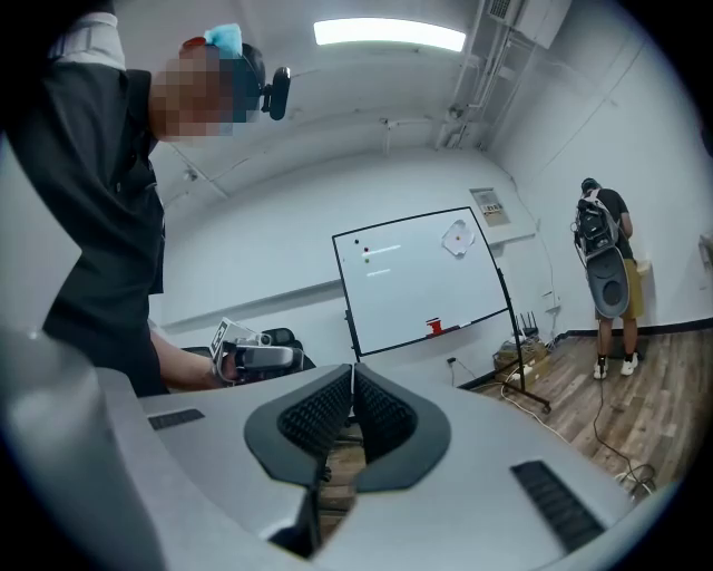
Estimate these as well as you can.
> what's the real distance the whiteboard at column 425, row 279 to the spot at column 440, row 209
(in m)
1.13m
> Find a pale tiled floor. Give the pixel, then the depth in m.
no pale tiled floor in view
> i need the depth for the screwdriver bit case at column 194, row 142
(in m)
not in view
